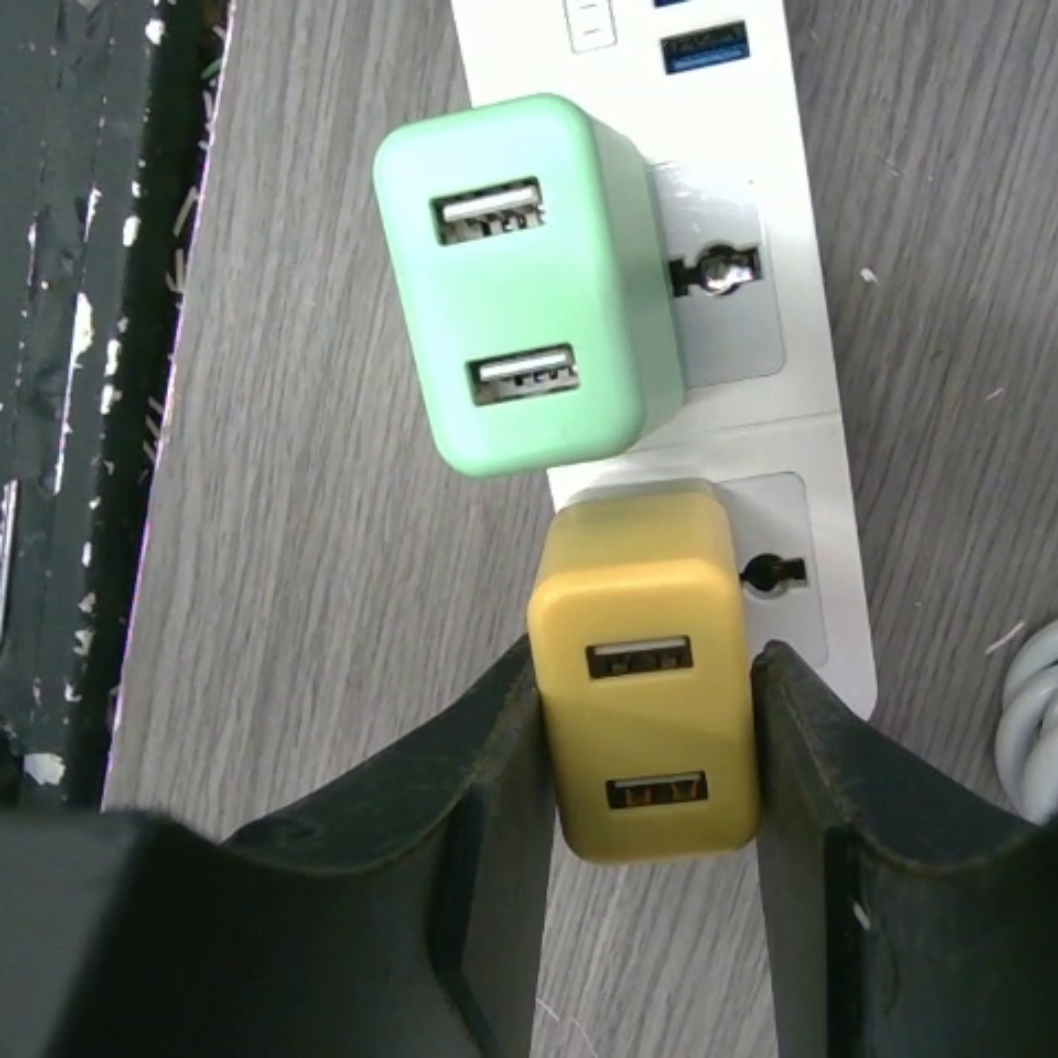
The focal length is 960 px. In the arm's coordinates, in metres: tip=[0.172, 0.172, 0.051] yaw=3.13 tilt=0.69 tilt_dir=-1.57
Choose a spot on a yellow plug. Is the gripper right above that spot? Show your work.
Yellow plug: pixel (633, 607)
Spot straight below the gripper: (652, 656)
Error right in the picture ≈ -0.001 m
Error up in the picture ≈ 0.017 m
Picture right, in the arm's axes = (cos(yaw), sin(yaw)) = (cos(3.13), sin(3.13)) = (-1.000, 0.012)
Picture up, in the arm's axes = (-sin(yaw), cos(yaw)) = (-0.012, -1.000)
Move = error right * picture right + error up * picture up = -0.001 * (-1.000, 0.012) + 0.017 * (-0.012, -1.000) = (0.001, -0.017) m
New position = tip + move = (0.172, 0.172) + (0.001, -0.017) = (0.173, 0.155) m
Distance to move = sqrt(0.001^2 + (-0.017)^2) = 0.017 m
Lined up (within 0.02 m)? 0.017 < 0.02, so yes
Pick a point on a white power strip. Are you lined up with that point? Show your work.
White power strip: pixel (706, 115)
Spot straight below the gripper: (652, 656)
Error right in the picture ≈ 0.008 m
Error up in the picture ≈ 0.081 m
Picture right, in the arm's axes = (cos(yaw), sin(yaw)) = (cos(3.13), sin(3.13)) = (-1.000, 0.012)
Picture up, in the arm's axes = (-sin(yaw), cos(yaw)) = (-0.012, -1.000)
Move = error right * picture right + error up * picture up = 0.008 * (-1.000, 0.012) + 0.081 * (-0.012, -1.000) = (-0.009, -0.081) m
New position = tip + move = (0.172, 0.172) + (-0.009, -0.081) = (0.163, 0.091) m
Distance to move = sqrt((-0.009)^2 + (-0.081)^2) = 0.081 m
Lined up (within 0.02 m)? 0.081 >= 0.02, so no
